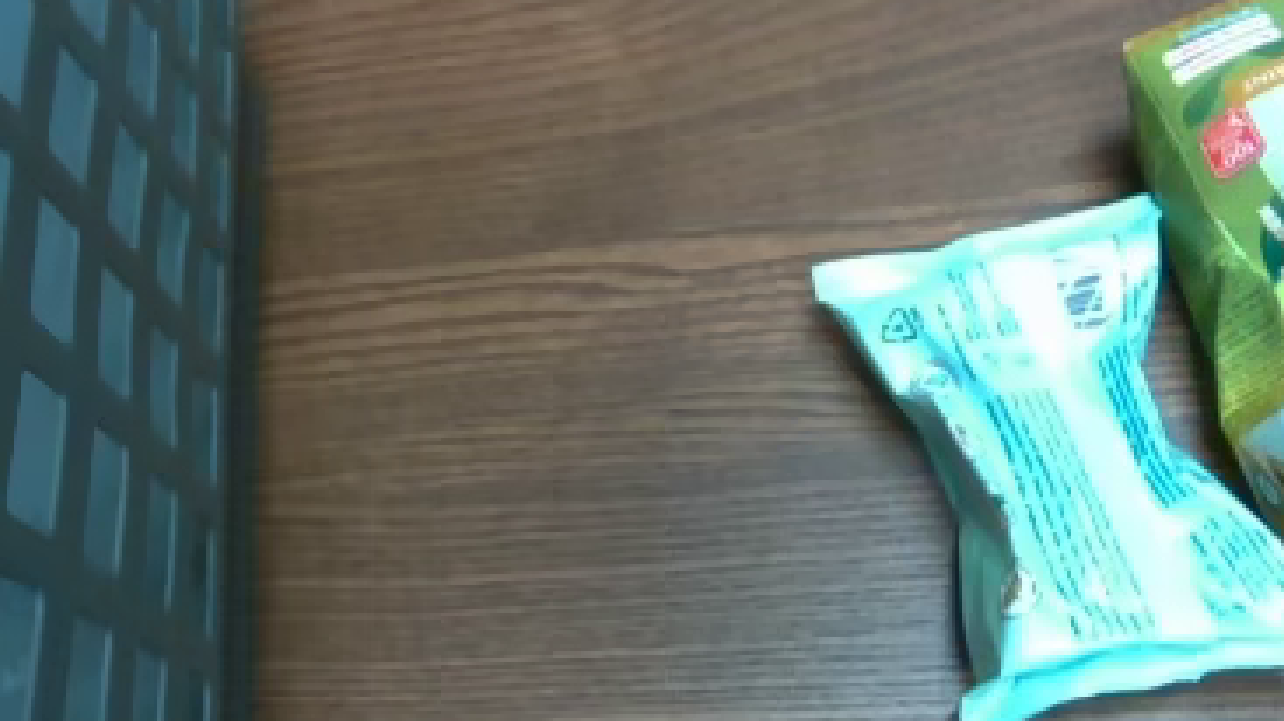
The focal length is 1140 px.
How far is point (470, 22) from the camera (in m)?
0.38
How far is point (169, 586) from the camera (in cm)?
24.0
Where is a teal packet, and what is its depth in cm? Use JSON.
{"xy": [1135, 589], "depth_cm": 23.7}
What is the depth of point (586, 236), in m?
0.34
